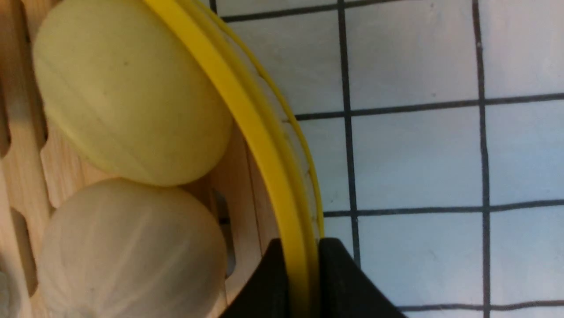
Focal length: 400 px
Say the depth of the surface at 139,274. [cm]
10.0 centimetres

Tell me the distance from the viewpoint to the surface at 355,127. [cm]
14.9 centimetres

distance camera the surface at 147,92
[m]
0.092 metres

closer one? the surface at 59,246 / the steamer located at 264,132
The steamer located at 264,132

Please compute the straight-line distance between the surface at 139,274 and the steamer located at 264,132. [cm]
4.9 centimetres

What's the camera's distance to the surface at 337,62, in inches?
5.8 inches

